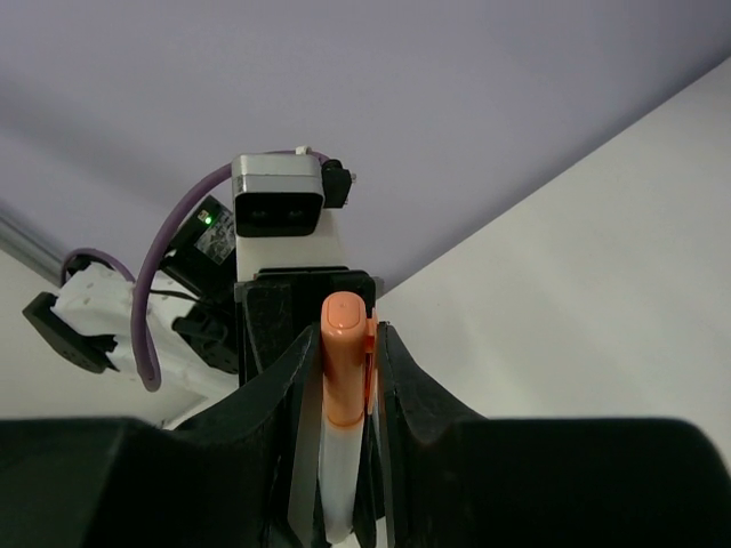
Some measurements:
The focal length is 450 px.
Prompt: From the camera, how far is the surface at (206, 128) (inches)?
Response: 24.1 in

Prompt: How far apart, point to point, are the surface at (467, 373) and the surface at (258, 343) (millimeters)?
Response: 364 mm

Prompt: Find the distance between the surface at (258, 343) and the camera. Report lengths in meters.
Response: 0.210 m

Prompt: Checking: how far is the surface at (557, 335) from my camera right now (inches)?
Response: 19.0 in

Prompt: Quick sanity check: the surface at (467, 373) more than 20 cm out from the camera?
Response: yes

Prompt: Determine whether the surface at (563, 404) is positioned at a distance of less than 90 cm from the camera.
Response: yes

